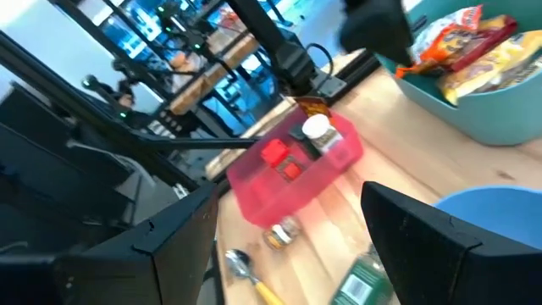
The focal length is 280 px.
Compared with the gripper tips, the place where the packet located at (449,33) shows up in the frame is higher.
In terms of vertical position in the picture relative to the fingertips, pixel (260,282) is further down.
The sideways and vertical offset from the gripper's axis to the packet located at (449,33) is 255 millimetres to the right and 76 millimetres up.
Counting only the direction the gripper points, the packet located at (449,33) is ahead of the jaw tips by 344 millimetres.
